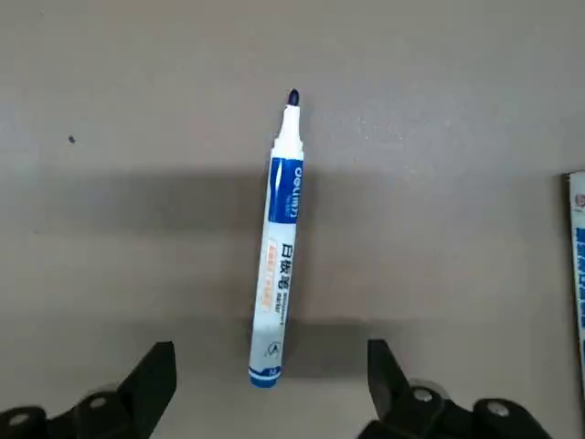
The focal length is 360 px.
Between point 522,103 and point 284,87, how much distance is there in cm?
10.7

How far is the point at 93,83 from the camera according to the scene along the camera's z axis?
164 millimetres

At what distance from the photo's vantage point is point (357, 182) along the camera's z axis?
164mm

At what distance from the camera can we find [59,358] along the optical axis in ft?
0.597

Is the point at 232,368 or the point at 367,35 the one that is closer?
the point at 367,35

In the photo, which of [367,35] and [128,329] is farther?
[128,329]

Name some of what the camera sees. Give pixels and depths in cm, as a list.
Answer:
- marker [279, 248]: 15.8 cm

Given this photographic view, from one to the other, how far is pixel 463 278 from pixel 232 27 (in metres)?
0.158

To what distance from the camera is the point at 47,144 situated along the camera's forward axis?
0.554 feet

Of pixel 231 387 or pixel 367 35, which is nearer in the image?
pixel 367 35

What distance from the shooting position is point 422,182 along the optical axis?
0.534 ft

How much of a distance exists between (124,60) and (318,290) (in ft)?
0.462

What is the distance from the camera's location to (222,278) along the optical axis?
17.3cm

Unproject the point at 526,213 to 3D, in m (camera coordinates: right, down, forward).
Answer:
(0.107, -0.004, 0.162)

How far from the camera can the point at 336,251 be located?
0.169 m

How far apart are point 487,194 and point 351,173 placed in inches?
2.50

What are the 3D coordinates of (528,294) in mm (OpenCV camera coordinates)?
(112, 35, 167)

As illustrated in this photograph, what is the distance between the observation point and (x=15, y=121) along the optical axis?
16.8 centimetres
